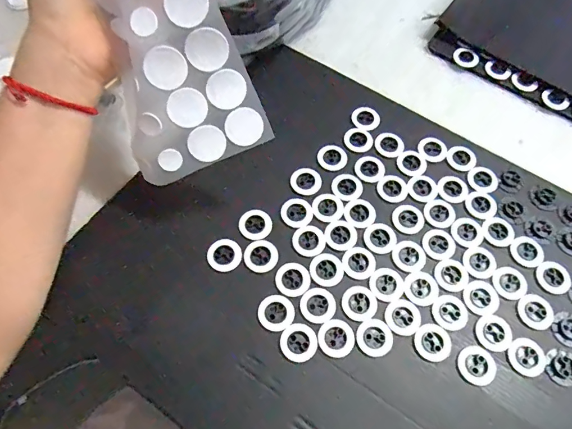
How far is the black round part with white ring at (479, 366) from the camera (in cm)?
32.0
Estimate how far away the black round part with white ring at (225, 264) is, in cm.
35.5
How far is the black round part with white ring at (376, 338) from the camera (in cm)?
32.8
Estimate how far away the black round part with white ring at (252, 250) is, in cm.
35.6
